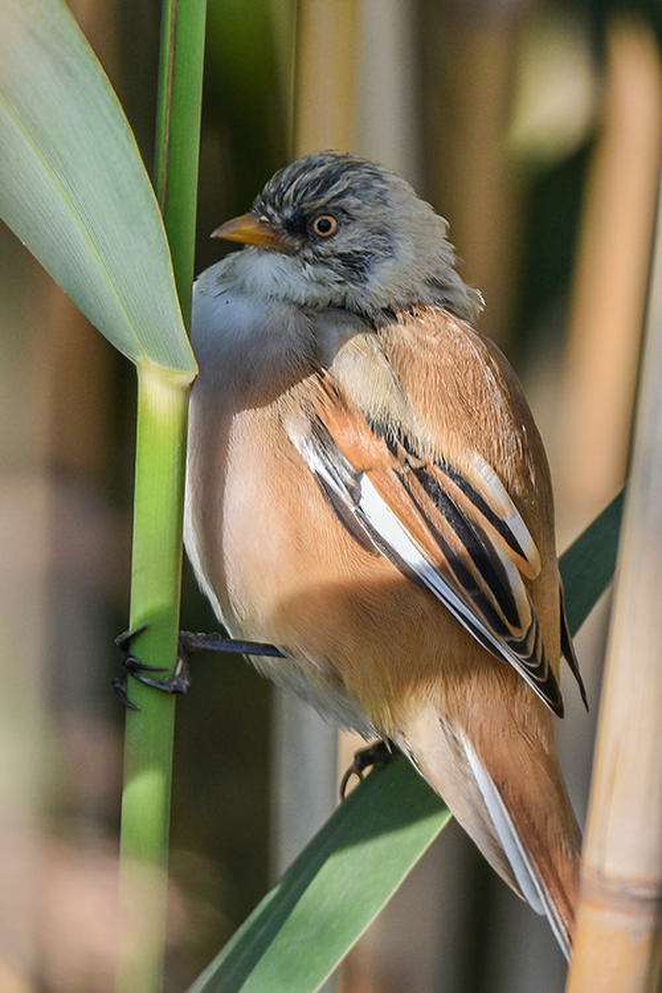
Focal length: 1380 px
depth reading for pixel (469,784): 19 centimetres.
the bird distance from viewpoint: 19 centimetres.
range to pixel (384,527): 18 centimetres.
